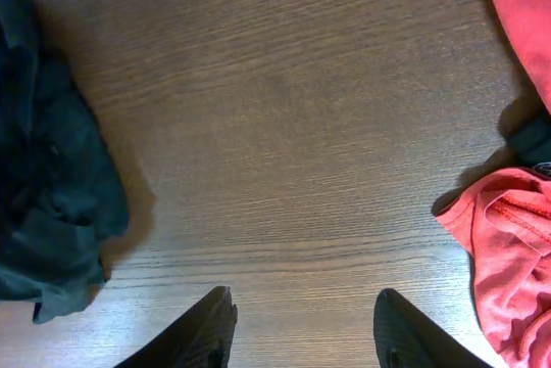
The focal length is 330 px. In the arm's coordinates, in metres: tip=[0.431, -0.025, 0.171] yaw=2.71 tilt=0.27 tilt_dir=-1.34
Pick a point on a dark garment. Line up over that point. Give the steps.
Dark garment: pixel (53, 204)
Spot straight below the gripper: (341, 180)
Error right in the picture ≈ -0.247 m
Error up in the picture ≈ -0.027 m
Picture right, in the arm's axes = (cos(yaw), sin(yaw)) = (cos(2.71), sin(2.71)) = (-0.908, 0.418)
Picture up, in the arm's axes = (-sin(yaw), cos(yaw)) = (-0.418, -0.908)
Move = error right × picture right + error up × picture up = -0.247 × (-0.908, 0.418) + (-0.027) × (-0.418, -0.908) = (0.236, -0.079) m
Goal = tip + move = (0.431, -0.025) + (0.236, -0.079) = (0.667, -0.104) m
Length of the move = √(0.236² + (-0.079)²) = 0.249 m
Lined up already (within 0.02 m)? 0.249 ≥ 0.02, so no
